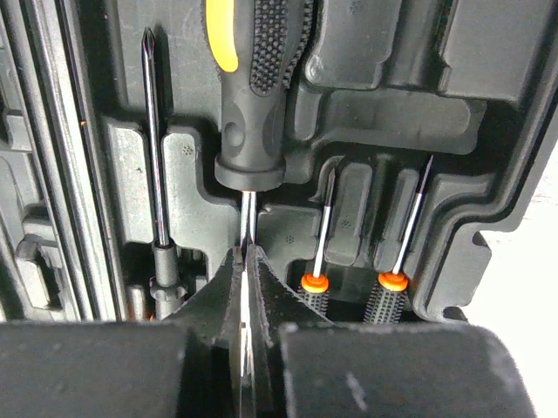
Query: Does the spot at x=486, y=297 appear closer to the camera than the spot at x=352, y=158 in this picture?
A. No B. Yes
Result: A.
Query: If I'm looking through this camera, how far away is the spot at x=271, y=171?
A. 12.6 centimetres B. 1.4 centimetres C. 2.9 centimetres D. 6.1 centimetres
Result: A.
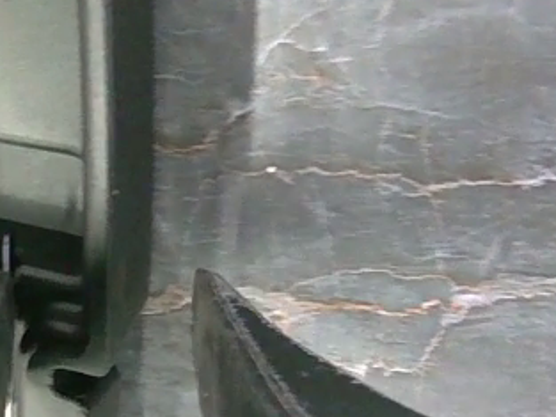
Query: Does the spot at x=434, y=346 appear closer to the camera than the spot at x=150, y=25 in this picture?
A. No B. Yes
Result: A.
Query: If I'm looking through this camera, how far away is the spot at x=325, y=98?
A. 14.5 centimetres B. 25.0 centimetres
Result: A.
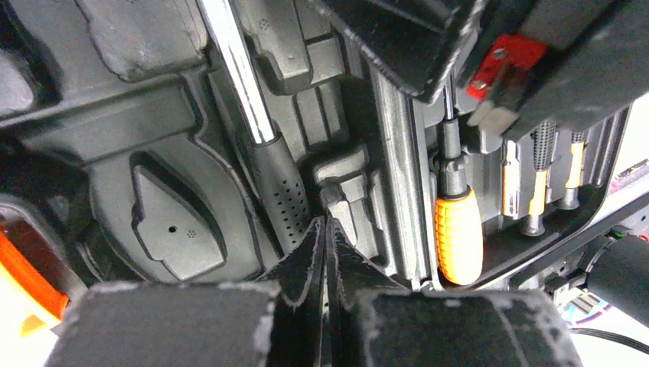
Query: Does the spot at x=516, y=154 appear closer to the camera than the spot at x=314, y=240 in this picture?
A. Yes B. No
Result: B.
Query: If I'm looking through this camera, how far away is the spot at x=229, y=165?
A. 8.6 centimetres B. 13.9 centimetres
Result: B.
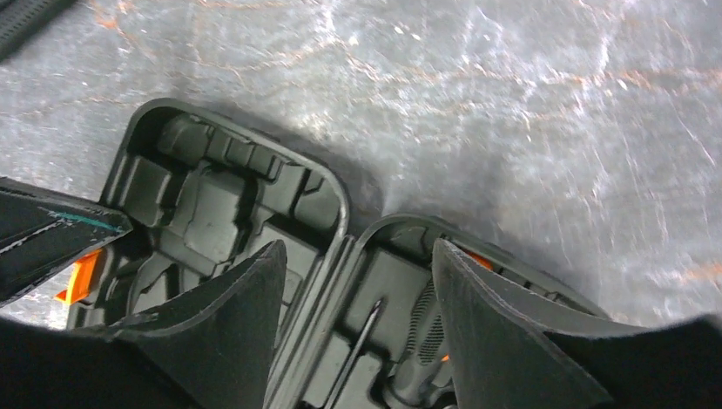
Query: Does the spot at x=314, y=115 appear closer to the camera than the spot at x=456, y=293 in this picture?
A. Yes B. No
Result: B.
Query: If I'm looking through this camera, how far away is the spot at x=324, y=32?
A. 5.3 centimetres B. 21.7 centimetres C. 13.5 centimetres D. 8.4 centimetres
Result: B.
